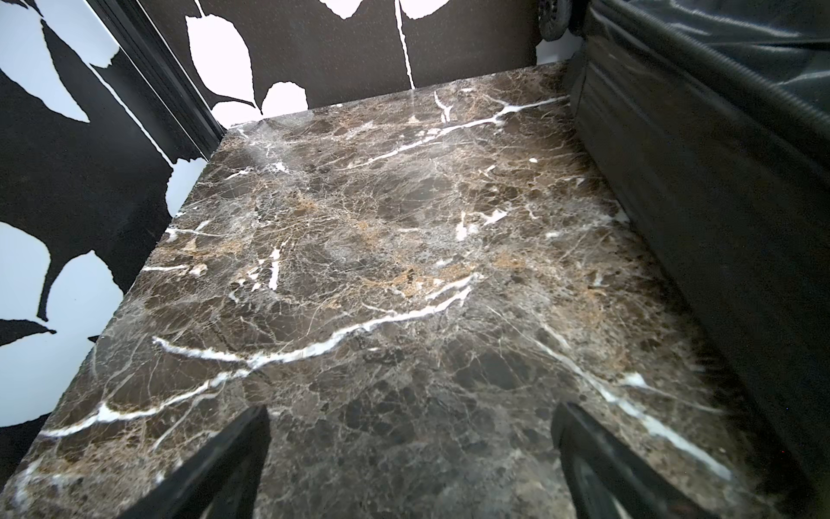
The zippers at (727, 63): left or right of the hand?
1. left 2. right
2.
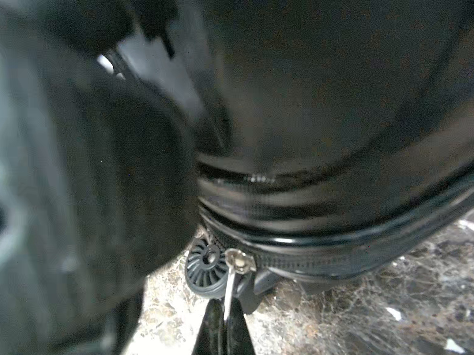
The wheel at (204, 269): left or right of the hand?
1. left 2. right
1.
